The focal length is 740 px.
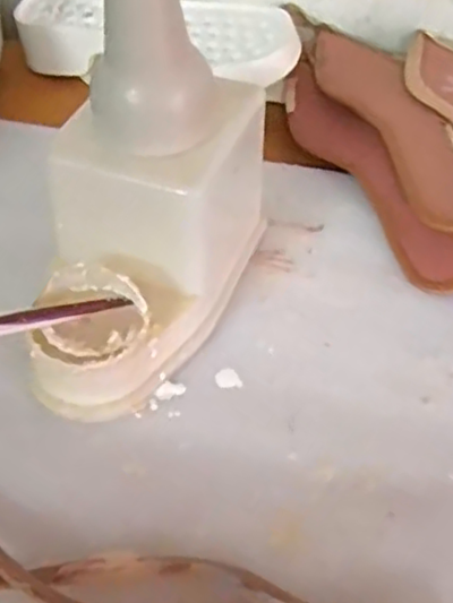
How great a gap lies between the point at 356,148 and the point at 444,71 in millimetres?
94

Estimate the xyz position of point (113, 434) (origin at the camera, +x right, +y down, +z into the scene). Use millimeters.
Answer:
(-63, 75, 413)

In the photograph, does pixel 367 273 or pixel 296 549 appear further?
pixel 367 273

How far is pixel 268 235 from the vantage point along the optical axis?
0.519 m

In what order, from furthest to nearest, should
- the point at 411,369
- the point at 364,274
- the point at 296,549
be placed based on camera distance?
the point at 364,274
the point at 411,369
the point at 296,549

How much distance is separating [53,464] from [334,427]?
6.18 inches

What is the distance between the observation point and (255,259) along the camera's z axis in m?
0.505

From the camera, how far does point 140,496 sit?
0.392 metres

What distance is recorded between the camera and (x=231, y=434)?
415mm

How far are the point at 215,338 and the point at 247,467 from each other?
8.9 centimetres

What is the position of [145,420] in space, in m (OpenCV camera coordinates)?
(-0.046, 0.067, 0.418)

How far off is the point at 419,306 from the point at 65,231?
0.226 meters

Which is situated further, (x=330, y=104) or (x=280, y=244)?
(x=330, y=104)

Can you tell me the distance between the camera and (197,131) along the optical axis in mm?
406

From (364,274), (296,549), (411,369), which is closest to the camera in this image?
(296,549)

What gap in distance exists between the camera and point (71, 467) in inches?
15.79

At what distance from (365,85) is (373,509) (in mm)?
346

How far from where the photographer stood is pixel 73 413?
0.411 m

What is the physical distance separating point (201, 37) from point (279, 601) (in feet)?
1.564

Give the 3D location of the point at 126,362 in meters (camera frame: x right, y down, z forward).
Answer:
(-0.055, 0.033, 0.403)

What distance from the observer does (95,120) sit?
408mm

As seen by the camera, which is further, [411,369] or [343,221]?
[343,221]

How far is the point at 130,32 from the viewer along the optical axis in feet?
1.227
